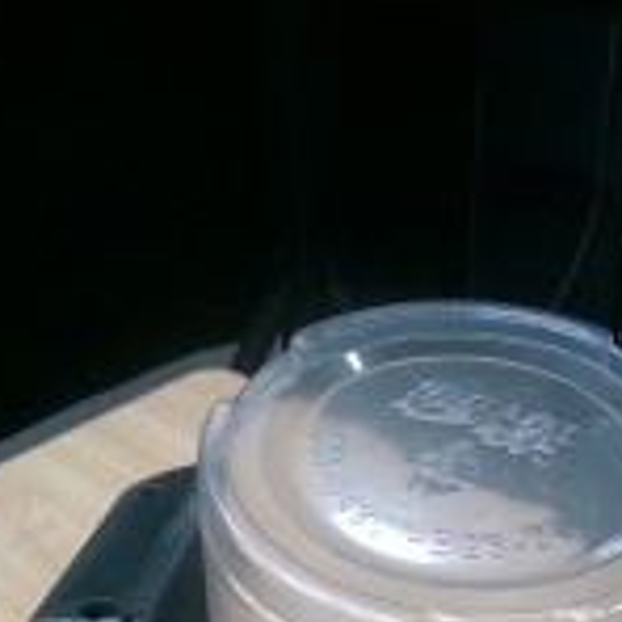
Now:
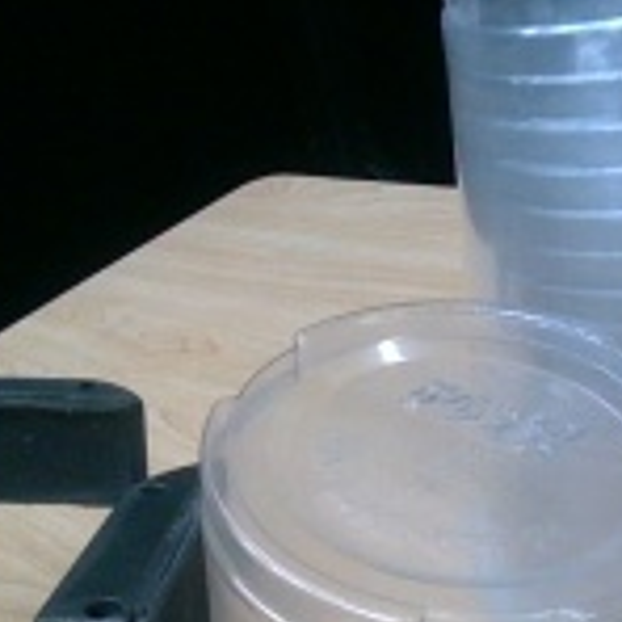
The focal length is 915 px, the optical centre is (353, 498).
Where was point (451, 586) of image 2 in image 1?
moved
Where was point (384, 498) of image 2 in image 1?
moved
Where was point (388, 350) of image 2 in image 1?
moved
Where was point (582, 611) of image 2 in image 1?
moved
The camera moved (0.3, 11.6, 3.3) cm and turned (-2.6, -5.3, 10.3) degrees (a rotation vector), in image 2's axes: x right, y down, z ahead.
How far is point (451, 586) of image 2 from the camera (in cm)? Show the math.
Match in image 1: it moved, so can't triangulate
Estimated depth ~ 7.4 cm
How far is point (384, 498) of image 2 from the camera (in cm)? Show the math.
Match in image 1: it moved, so can't triangulate
Estimated depth ~ 8.3 cm
